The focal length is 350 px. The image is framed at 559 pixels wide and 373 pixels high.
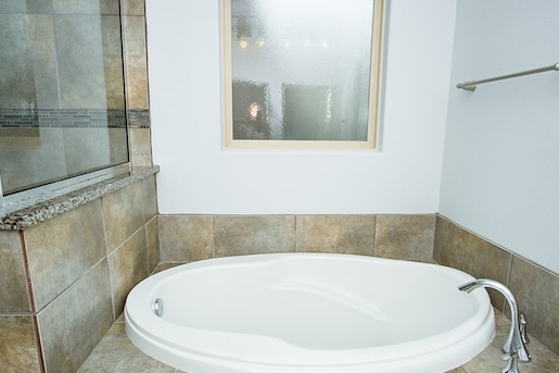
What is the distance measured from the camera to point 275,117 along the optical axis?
1.94m

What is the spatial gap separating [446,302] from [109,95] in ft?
6.01

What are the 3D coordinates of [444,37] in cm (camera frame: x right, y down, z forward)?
(86, -77, 185)

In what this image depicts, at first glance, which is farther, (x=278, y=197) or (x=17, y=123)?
(x=278, y=197)

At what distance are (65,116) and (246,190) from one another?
35.3 inches

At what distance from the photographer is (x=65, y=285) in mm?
1036

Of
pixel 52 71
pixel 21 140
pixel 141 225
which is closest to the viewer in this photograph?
pixel 21 140

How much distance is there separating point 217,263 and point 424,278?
1.02 metres

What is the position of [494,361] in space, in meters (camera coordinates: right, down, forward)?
(0.70, 0.57, 1.12)

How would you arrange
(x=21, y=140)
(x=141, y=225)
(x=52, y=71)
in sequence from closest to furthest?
(x=21, y=140), (x=52, y=71), (x=141, y=225)

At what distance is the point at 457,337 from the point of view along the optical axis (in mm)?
1116

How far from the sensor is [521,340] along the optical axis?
3.50 ft

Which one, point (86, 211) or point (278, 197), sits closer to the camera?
point (86, 211)

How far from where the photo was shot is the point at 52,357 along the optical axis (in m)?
0.96

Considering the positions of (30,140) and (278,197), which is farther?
(278,197)

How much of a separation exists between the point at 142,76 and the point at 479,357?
1.87 m

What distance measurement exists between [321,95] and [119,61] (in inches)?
41.1

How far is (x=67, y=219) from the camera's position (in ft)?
3.44

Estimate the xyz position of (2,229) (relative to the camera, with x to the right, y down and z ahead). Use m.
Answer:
(-0.66, 0.10, 0.84)

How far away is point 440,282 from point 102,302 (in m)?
1.44

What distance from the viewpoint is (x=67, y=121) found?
1.44 m

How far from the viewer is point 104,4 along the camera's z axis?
1.64 m

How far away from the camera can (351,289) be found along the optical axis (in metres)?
1.82
